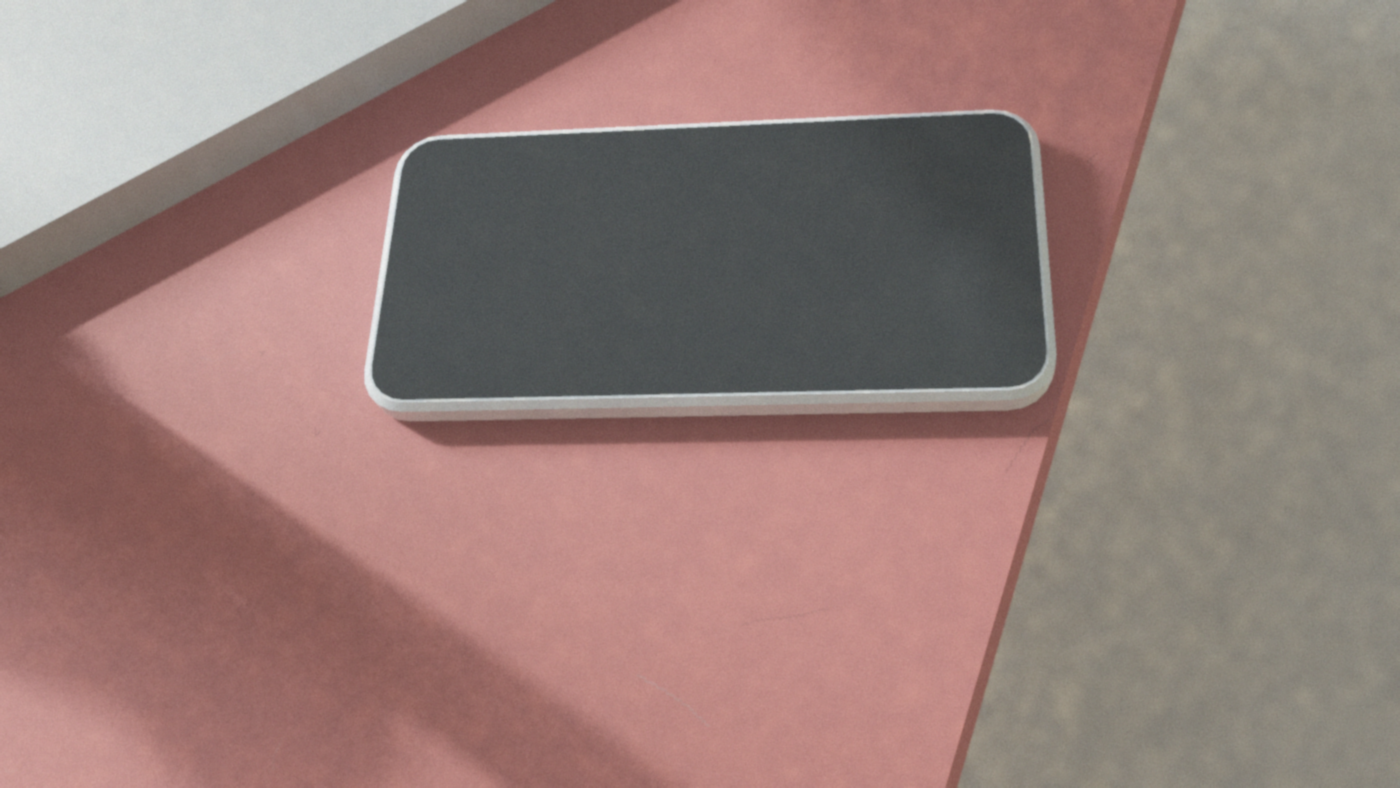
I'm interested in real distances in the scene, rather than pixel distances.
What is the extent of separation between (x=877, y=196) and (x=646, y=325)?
5.6 centimetres

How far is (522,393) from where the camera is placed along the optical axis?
0.277m

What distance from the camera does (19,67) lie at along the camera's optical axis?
0.325 m

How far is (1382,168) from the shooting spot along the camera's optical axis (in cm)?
119.6

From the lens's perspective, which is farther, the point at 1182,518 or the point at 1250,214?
the point at 1250,214

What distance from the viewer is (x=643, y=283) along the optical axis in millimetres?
284

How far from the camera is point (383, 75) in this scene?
0.321m

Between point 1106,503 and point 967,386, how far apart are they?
2.911 ft

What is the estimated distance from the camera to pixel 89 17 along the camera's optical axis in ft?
1.079

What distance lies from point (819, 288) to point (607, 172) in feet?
0.183

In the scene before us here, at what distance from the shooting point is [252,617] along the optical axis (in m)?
0.273

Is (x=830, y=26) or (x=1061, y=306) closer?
(x=1061, y=306)

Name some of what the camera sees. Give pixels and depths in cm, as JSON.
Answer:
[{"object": "phone", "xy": [717, 271], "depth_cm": 28.3}]

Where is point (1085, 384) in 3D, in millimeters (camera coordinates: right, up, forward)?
(328, 8, 1148)

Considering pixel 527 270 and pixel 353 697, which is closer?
pixel 353 697

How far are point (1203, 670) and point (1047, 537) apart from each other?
0.154 m

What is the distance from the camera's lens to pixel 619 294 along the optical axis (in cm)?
28.4

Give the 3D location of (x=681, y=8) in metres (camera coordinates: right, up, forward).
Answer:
(-0.004, 0.093, 0.324)
